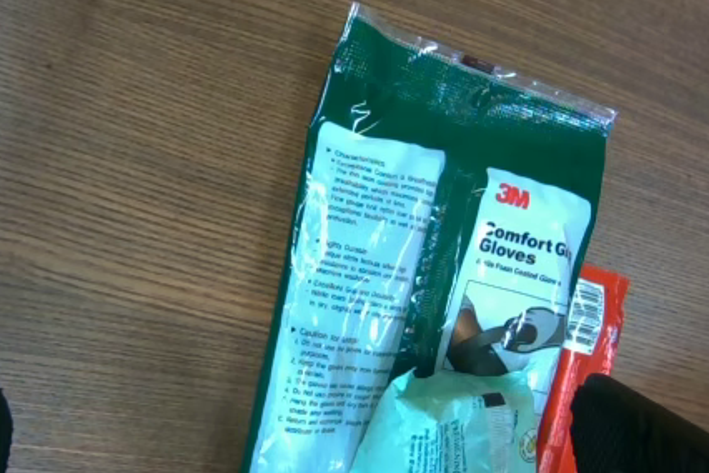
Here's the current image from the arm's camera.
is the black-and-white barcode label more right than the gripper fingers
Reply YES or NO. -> YES
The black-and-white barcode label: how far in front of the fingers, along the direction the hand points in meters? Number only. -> 0.129
